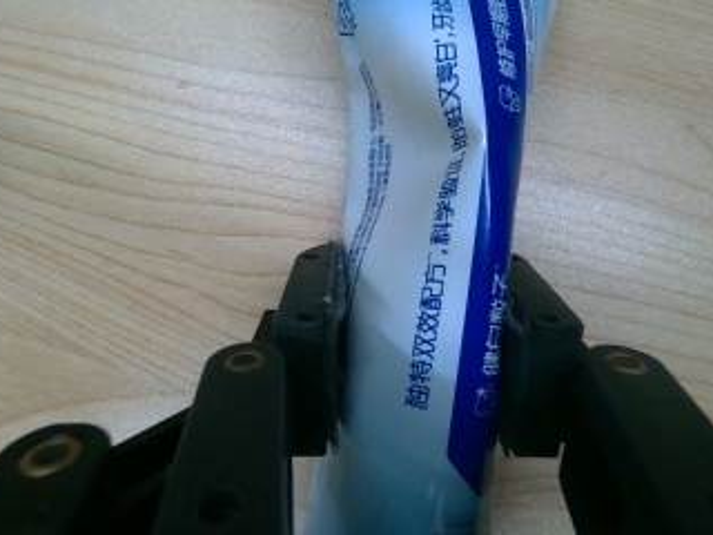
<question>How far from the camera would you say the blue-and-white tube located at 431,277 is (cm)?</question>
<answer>approx. 7.2 cm</answer>
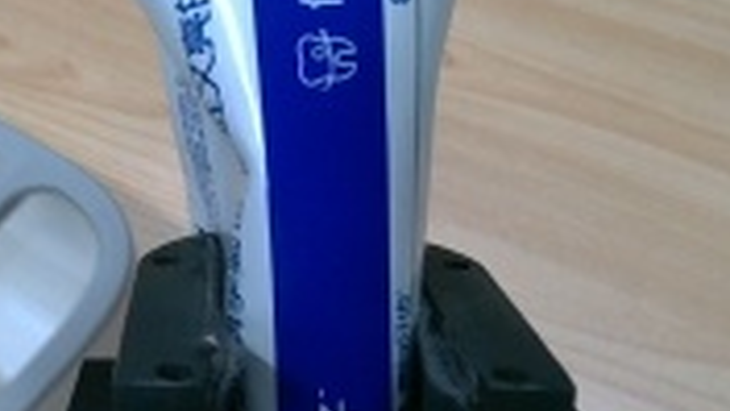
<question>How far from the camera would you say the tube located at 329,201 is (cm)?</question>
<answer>approx. 8.1 cm</answer>
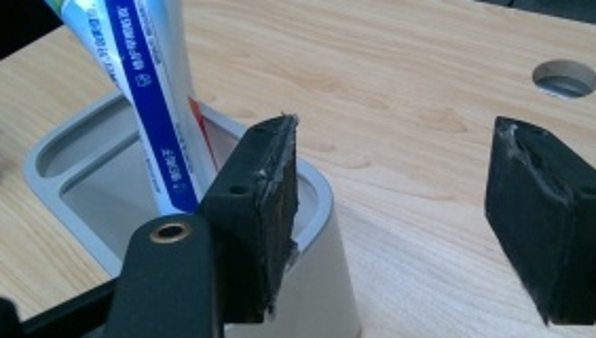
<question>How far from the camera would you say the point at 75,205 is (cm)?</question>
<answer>approx. 21.2 cm</answer>
